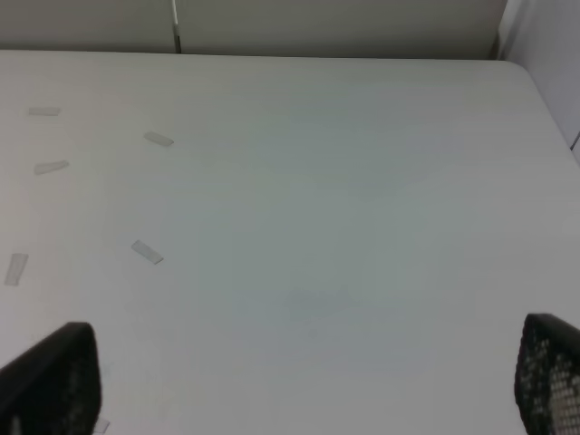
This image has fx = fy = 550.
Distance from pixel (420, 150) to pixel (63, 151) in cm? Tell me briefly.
The distance is about 36.1cm.
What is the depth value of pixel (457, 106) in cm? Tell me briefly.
Close to 63.2cm.
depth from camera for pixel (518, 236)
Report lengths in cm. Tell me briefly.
Somewhere near 50.1cm.
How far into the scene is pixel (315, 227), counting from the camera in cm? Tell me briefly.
Around 49.7cm.
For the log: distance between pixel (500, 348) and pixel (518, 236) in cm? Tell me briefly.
~12.3cm
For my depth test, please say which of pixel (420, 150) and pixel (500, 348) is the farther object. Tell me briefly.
Pixel (420, 150) is the farther one.
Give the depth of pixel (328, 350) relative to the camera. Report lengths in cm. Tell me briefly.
I'd estimate 41.6cm.
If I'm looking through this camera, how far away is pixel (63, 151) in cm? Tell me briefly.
Around 55.3cm.
